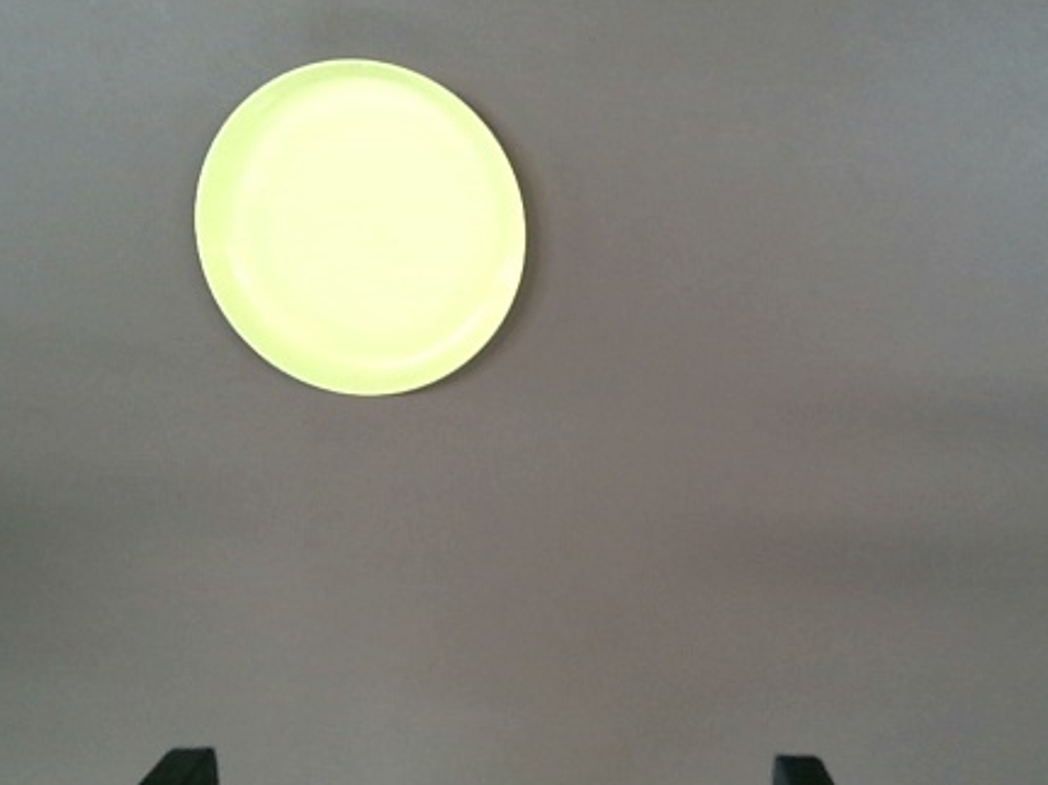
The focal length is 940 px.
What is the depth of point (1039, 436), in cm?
57.7
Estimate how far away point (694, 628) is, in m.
0.615
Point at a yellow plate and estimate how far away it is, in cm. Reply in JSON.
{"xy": [363, 229], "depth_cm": 54.1}
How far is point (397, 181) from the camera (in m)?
0.533
